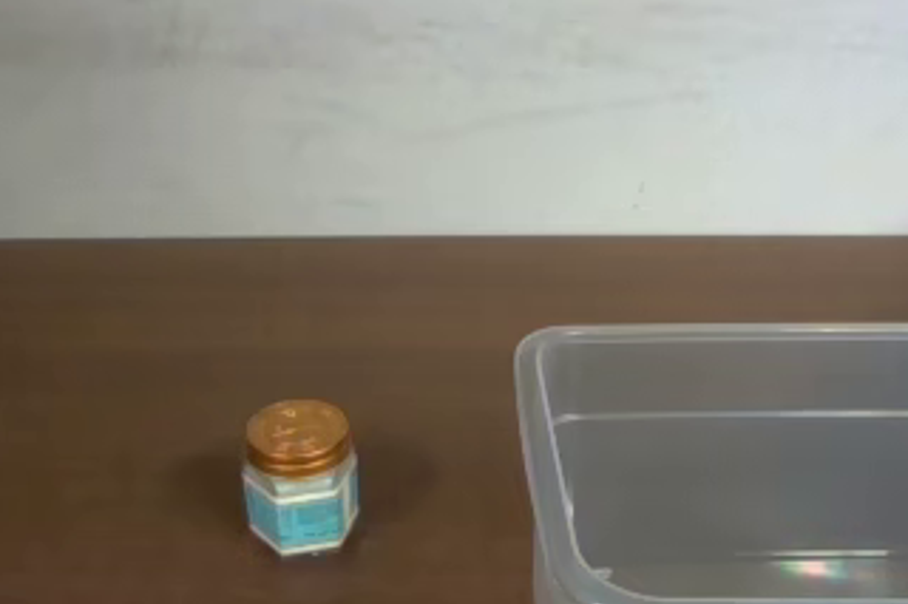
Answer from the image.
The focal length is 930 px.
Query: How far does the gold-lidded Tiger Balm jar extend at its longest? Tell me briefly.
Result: It's 0.059 metres long.
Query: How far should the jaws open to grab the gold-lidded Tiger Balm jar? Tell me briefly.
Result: I'd estimate 0.041 metres.
